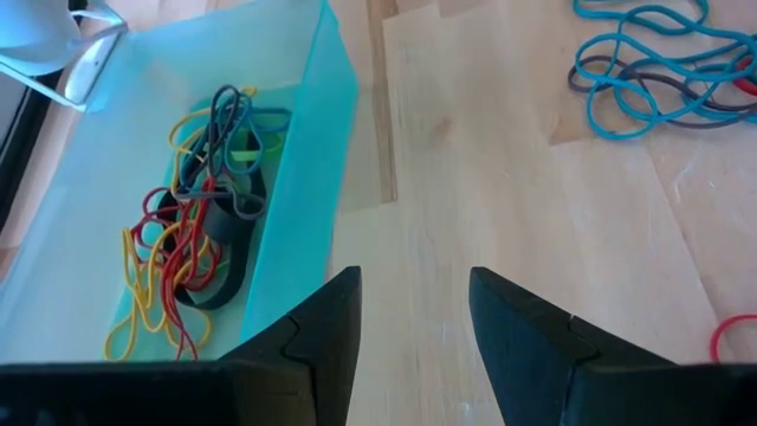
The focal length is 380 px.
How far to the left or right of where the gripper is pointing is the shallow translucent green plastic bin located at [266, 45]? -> About 0.092 m to the left.
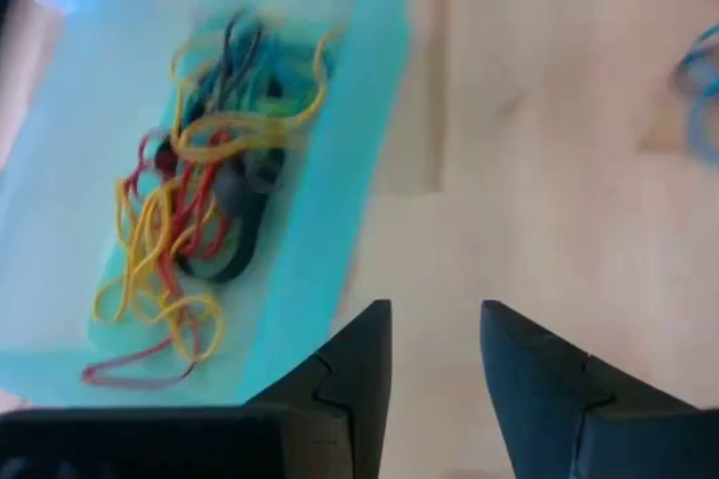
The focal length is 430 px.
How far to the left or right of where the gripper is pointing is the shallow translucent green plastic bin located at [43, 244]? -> About 0.259 m to the left.
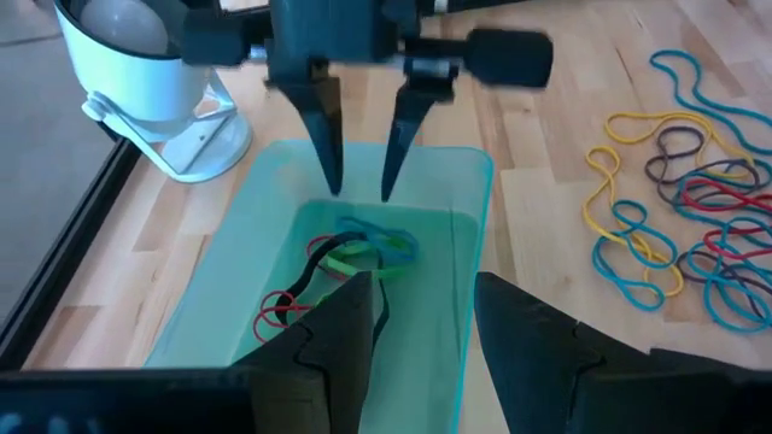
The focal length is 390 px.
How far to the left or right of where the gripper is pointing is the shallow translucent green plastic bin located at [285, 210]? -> About 0.105 m to the left.
